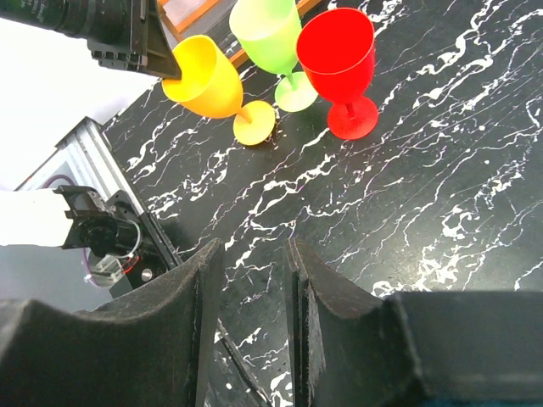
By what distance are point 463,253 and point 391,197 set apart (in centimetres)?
11.0

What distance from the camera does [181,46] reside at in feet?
1.324

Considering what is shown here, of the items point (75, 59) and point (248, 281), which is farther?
point (75, 59)

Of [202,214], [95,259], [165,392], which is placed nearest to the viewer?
[165,392]

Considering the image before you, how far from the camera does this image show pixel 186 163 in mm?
580

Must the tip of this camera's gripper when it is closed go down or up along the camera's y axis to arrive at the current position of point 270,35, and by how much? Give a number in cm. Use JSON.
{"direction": "up", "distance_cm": 21.5}

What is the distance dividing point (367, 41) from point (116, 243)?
0.430 meters

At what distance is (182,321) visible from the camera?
8.1cm

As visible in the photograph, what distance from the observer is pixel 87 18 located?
295mm

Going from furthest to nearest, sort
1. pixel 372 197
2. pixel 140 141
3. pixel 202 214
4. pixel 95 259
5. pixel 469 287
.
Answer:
pixel 140 141, pixel 95 259, pixel 202 214, pixel 372 197, pixel 469 287

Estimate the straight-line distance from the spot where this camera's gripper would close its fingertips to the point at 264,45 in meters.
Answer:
0.322

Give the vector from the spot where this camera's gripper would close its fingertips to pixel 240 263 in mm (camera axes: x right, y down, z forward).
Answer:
(-39, 67, 345)

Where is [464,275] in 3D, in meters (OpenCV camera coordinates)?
(0.229, 0.082, 0.394)

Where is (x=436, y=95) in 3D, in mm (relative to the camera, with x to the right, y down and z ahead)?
(232, -157, 468)

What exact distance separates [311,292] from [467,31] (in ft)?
1.818

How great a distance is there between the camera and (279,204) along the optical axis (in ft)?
1.638

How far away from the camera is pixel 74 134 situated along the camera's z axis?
705 millimetres

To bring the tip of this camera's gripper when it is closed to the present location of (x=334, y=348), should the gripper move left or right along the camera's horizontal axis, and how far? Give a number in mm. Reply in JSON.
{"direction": "right", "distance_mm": 19}

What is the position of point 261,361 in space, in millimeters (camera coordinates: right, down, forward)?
(-14, 207, 444)

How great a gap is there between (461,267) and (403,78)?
0.923 feet

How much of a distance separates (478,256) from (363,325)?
424 mm

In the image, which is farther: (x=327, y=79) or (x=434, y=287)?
(x=434, y=287)

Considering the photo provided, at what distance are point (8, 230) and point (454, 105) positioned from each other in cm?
58.3

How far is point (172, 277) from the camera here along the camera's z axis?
9.6 centimetres

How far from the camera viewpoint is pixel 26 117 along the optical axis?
0.628 meters

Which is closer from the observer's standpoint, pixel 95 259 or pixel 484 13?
pixel 484 13

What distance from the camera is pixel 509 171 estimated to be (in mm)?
410
